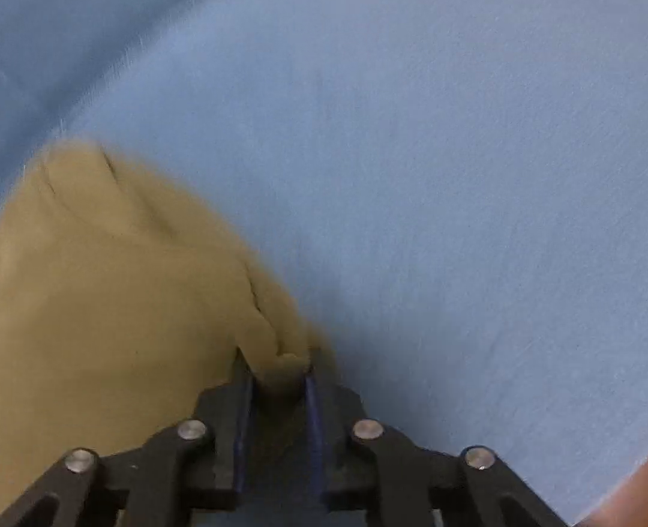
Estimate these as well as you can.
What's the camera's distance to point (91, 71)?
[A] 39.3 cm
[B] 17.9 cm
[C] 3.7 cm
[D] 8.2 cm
[A] 39.3 cm
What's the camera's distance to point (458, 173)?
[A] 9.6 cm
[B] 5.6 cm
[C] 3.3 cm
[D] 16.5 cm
[D] 16.5 cm
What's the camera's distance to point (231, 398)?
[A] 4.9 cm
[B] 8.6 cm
[B] 8.6 cm
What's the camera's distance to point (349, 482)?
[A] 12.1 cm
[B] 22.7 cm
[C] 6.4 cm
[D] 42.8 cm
[C] 6.4 cm
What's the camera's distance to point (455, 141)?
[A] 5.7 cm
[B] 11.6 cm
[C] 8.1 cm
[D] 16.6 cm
[D] 16.6 cm
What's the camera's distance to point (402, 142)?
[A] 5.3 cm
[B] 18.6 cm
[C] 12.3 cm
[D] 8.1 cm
[B] 18.6 cm
